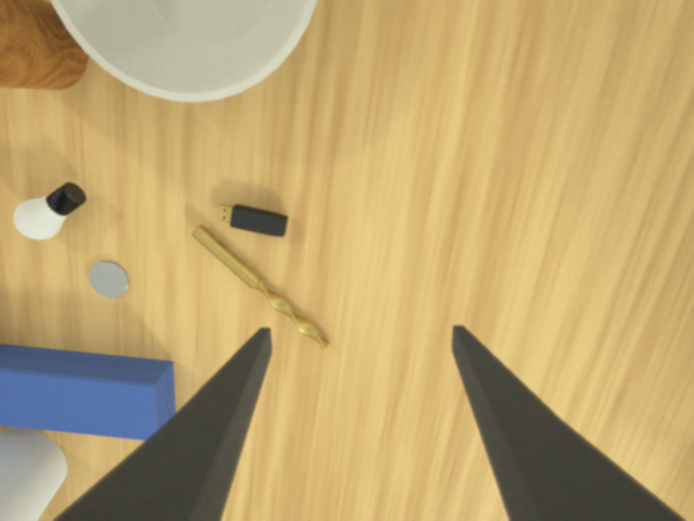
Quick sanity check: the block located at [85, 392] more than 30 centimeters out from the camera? no
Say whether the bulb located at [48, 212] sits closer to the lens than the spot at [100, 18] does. no
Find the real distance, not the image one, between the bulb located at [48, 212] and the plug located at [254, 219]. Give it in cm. I get 9.4 centimeters.
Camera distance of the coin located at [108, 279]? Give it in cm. It's 23.8 centimeters away.
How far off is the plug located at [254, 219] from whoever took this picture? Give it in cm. 21.7 centimeters.
